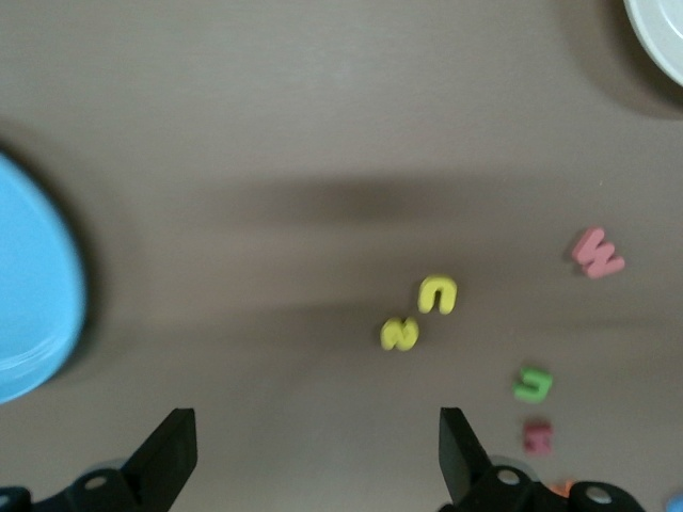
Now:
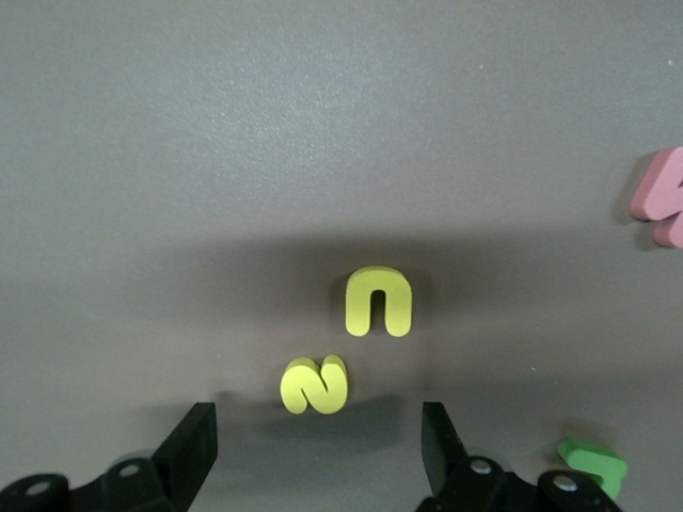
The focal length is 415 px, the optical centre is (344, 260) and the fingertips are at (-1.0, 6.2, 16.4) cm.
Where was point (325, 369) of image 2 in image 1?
[405, 328]
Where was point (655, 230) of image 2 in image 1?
[582, 268]
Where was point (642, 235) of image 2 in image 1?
[576, 269]
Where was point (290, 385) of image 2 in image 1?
[386, 335]
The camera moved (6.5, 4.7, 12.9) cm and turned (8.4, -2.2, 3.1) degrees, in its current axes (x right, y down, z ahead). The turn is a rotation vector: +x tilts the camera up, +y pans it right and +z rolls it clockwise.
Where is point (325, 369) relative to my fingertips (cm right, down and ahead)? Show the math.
In image 1: (405, 328)
Lens distortion: small
Corrected for the turn = (405, 328) rotated by (-8.4, 2.2, -3.1) degrees = (429, 389)
Disparity in x = 429 − 325 = 104 px
Pixels from centre = 429 − 344 = 85 px
Depth = (focal length × move right − pixels from centre × move ahead) ÷ disparity = (415 × 6.5 − 85 × 12.9) ÷ 104 = (2697.5 − 1096.5) ÷ 104 = 1601 ÷ 104 = 15.4 cm
Right of the camera = (x − centre x) × depth ÷ focal length = (325 − 344) × 15.4 ÷ 415 = -0.7 cm
Down from the camera = (y − centre y) × depth ÷ focal length = (369 − 260) × 15.4 ÷ 415 = 4.0 cm
From the fingertips = (right, down, depth) − fingertips = (-0.7, 4.0, 15.4) − (-1.0, 6.2, 16.4) = (0.3, -2.2, -1.0) cm
Would closing now pinch that exact spot? no
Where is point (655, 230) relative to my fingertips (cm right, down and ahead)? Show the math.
In image 1: (582, 268)
Lens distortion: small
Corrected for the turn = (582, 268) rotated by (-8.4, 2.2, -3.1) degrees = (608, 316)
Disparity in y = 316 − 230 = 86 px
Pixels from centre = 316 − 260 = 56 px
Depth = (focal length × move down − pixels from centre × move ahead) ÷ disparity = (415 × 4.7 − 56 × 12.9) ÷ 86 = (1950.5 − 722.4) ÷ 86 = 1228.1 ÷ 86 = 14.3 cm
Right of the camera ≈ 10.9 cm
Down from the camera ≈ -1.0 cm
From the fingertips = (right, down, depth) − fingertips = (10.9, -1.0, 14.3) − (-1.0, 6.2, 16.4) = (11.9, -7.2, -2.1) cm
Would closing now pinch that exact spot? no
